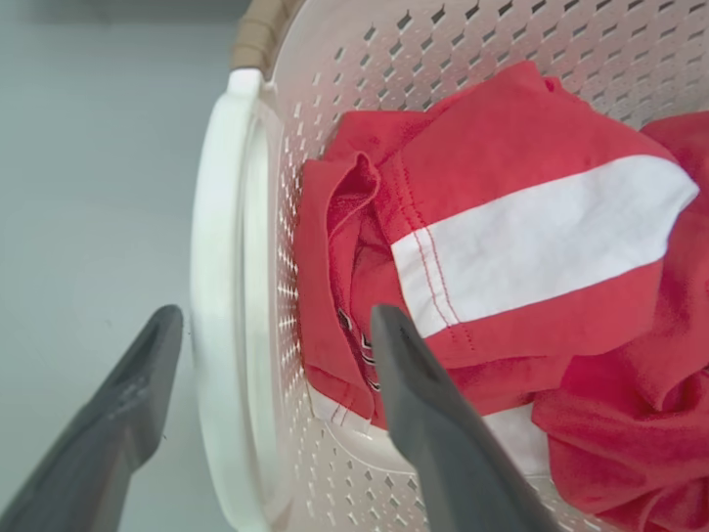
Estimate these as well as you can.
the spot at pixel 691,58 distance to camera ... 22.1 cm
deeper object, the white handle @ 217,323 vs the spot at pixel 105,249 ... The spot at pixel 105,249
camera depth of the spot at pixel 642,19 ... 20.0 cm
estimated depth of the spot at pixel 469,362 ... 18.3 cm
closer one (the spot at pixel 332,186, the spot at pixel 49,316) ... The spot at pixel 332,186
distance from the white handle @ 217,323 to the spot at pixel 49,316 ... 21.5 cm
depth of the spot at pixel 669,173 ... 16.7 cm
